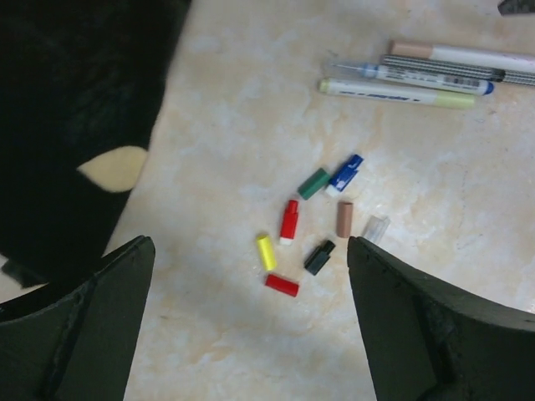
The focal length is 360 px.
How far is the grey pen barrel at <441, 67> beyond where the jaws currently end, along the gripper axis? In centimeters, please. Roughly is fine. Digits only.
18
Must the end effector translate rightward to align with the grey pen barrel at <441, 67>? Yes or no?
Yes
